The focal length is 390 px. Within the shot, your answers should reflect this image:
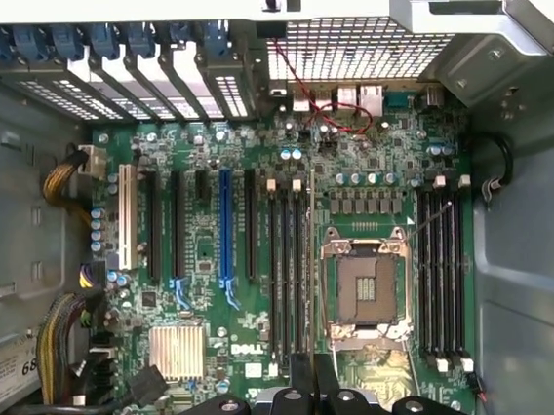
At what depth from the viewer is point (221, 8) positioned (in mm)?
178

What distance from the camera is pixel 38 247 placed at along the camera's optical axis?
0.882ft

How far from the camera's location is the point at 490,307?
29.7cm

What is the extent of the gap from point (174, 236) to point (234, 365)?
120 mm

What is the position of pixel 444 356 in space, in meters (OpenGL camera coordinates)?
(0.136, -0.121, -0.305)

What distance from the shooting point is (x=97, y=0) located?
179mm

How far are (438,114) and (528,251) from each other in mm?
134

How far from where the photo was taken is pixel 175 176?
1.056 feet

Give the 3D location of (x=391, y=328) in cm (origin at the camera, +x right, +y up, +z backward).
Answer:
(9.6, -10.1, -31.6)

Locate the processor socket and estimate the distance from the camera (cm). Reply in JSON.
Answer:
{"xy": [366, 290], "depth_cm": 31.9}

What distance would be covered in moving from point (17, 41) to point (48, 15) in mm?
44

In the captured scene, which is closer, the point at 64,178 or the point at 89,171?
the point at 64,178

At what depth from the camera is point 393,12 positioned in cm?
18.0

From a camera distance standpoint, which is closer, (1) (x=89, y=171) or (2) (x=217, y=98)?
(2) (x=217, y=98)

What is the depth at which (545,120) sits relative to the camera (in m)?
0.23

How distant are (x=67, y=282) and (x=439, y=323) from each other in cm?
30.4

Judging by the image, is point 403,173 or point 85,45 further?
point 403,173

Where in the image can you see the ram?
(313, 272)

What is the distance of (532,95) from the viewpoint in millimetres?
233
